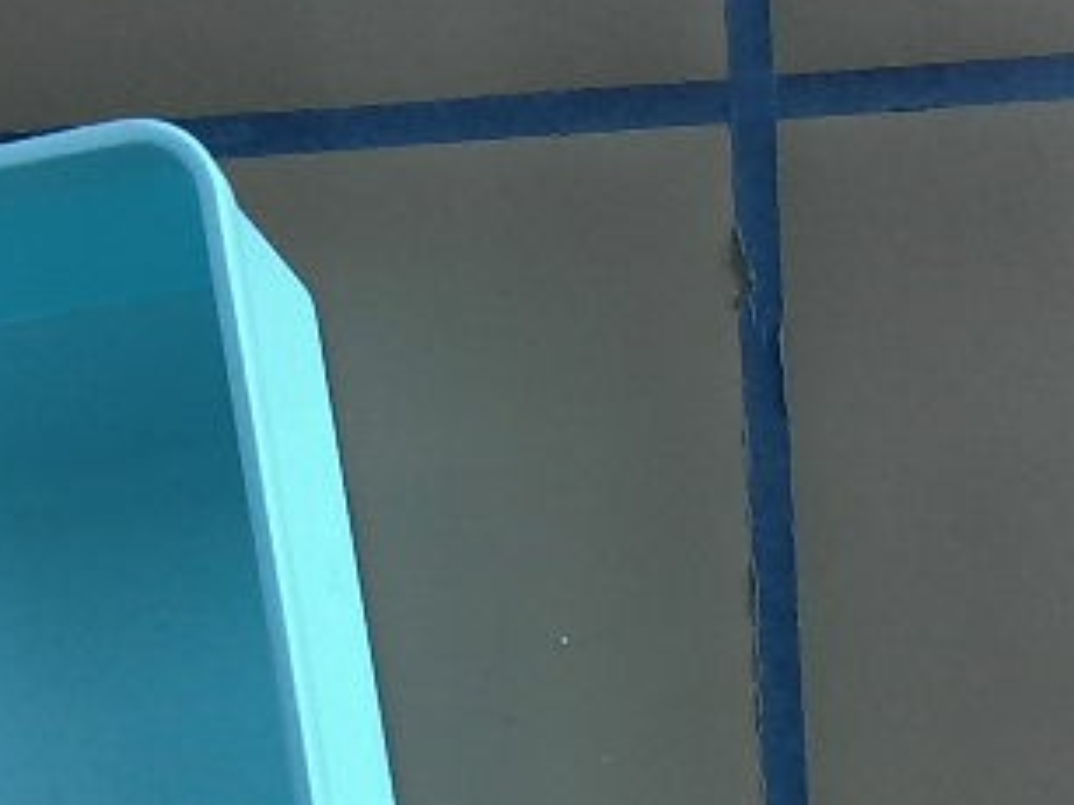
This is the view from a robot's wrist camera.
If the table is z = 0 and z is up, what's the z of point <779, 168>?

It's 0 mm up.

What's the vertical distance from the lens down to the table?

It's 373 mm up.

